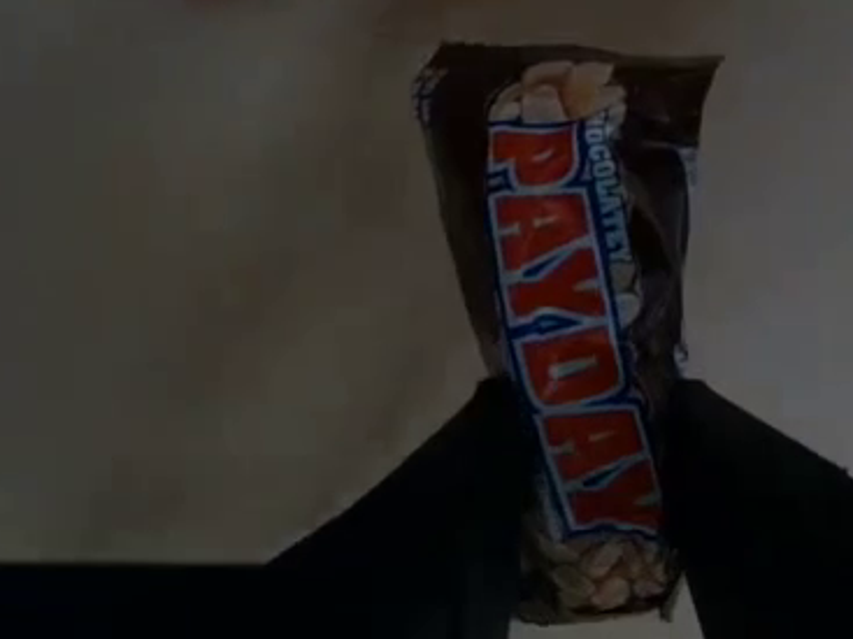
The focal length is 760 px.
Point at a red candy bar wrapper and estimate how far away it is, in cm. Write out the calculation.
Location: (558, 124)
Opposite edges: (525, 618), (569, 46)
Span in pixels = √((569 - 525)² + (618 - 46)²) = 574 px
Real span ≈ 7.2 cm
Depth = focal length · real span / span in pixels = 760 · 7.2 / 574 = 9.5 cm
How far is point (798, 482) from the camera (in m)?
0.07
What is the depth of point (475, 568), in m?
0.07
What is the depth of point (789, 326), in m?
0.19
